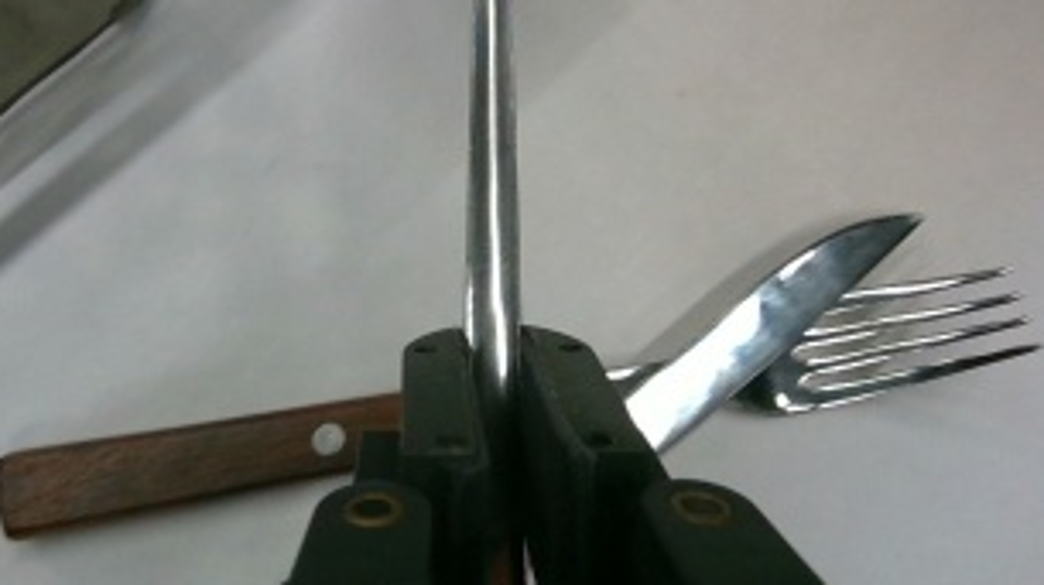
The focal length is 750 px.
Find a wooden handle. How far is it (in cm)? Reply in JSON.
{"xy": [77, 484], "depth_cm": 13.7}
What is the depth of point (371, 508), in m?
0.069
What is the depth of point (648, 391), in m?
0.154
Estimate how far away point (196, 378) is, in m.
0.150
